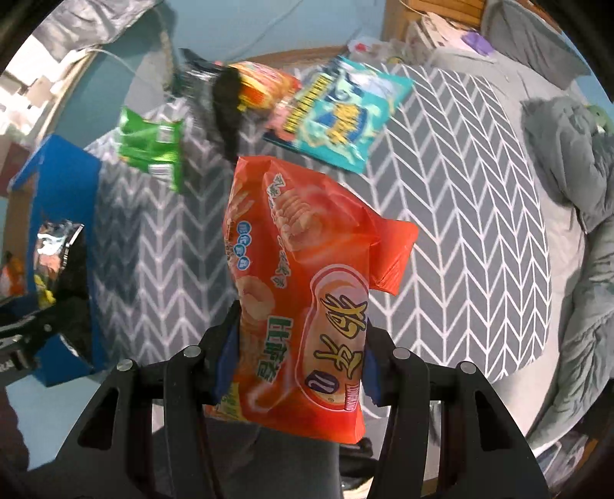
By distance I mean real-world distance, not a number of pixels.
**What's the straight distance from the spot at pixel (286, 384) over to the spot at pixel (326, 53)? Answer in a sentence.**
The direct distance between the spot at pixel (286, 384) and the spot at pixel (326, 53) works out to 59.0 inches.

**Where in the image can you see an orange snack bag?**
(307, 276)

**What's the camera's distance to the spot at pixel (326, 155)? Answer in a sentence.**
The camera is separated from the spot at pixel (326, 155) by 8.4 inches.

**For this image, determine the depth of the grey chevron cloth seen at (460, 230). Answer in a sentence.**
The depth of the grey chevron cloth seen at (460, 230) is 7.7 inches.

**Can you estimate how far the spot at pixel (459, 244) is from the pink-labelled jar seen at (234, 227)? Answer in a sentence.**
This image doesn't seem to have a pink-labelled jar in it.

